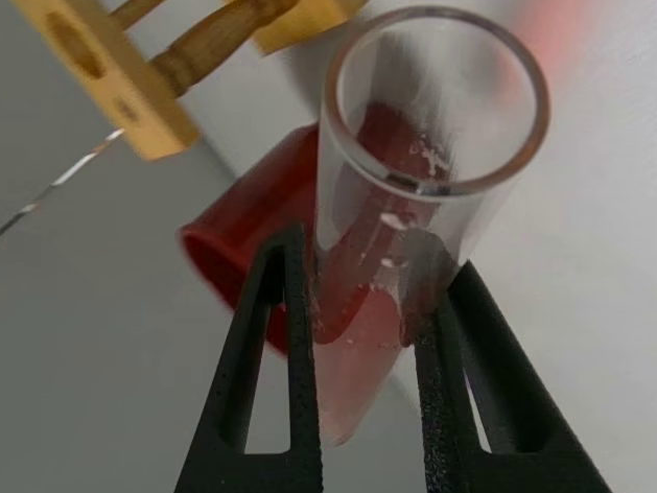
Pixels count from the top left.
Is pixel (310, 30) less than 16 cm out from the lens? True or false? False
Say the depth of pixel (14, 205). 39.0 cm
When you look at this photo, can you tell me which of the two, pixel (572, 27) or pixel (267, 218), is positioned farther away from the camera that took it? Pixel (267, 218)
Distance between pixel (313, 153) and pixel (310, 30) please 4.5 cm
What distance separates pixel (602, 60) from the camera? 18.7 cm
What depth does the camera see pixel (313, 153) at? 26.2 cm
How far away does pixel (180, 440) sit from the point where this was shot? 45.3 cm
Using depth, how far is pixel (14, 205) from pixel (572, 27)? 32.6 cm
